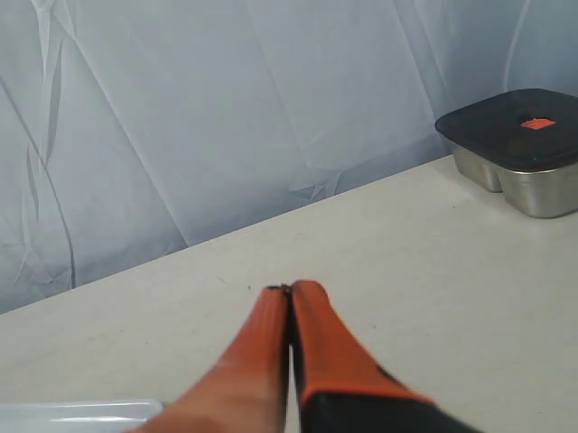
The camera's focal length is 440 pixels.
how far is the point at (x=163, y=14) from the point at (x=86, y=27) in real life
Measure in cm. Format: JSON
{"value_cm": 11.6}
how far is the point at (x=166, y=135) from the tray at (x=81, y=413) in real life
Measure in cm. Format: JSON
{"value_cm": 42.2}
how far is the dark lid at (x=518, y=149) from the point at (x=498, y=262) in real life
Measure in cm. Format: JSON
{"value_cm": 13.6}
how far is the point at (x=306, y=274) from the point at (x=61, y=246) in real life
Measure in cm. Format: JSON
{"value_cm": 48.1}
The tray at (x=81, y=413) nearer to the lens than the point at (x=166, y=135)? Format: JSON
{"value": true}
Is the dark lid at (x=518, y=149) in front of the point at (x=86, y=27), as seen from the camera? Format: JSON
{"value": true}
